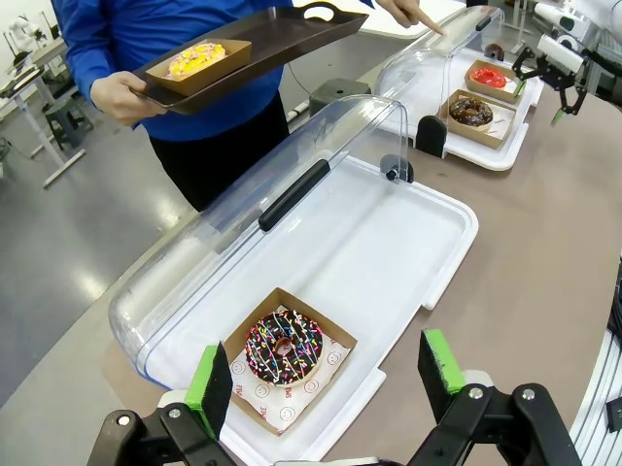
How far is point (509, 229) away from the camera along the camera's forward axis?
48.7 cm

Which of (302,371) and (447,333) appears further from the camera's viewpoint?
(447,333)

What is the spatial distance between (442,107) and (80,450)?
1.840m

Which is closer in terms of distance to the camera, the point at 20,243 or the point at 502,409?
the point at 502,409

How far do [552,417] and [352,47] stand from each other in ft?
10.645

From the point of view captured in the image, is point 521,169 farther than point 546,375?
Yes

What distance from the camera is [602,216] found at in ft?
1.535

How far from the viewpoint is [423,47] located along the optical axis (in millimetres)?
514

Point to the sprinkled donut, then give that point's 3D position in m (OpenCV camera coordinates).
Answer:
(283, 346), at (-0.031, 0.125, 0.394)

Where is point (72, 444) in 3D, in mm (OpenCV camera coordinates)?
(-1093, 947, 1145)

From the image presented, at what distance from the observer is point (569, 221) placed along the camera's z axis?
47.5 cm

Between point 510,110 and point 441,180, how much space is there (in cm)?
29.8

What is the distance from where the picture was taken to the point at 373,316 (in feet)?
1.435

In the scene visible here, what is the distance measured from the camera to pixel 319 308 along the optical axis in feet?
1.498

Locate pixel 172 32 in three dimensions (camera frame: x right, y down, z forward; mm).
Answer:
(-242, -361, 511)

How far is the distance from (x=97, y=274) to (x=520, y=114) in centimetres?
205.7

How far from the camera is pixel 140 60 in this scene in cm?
53.4

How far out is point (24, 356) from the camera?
1.462m
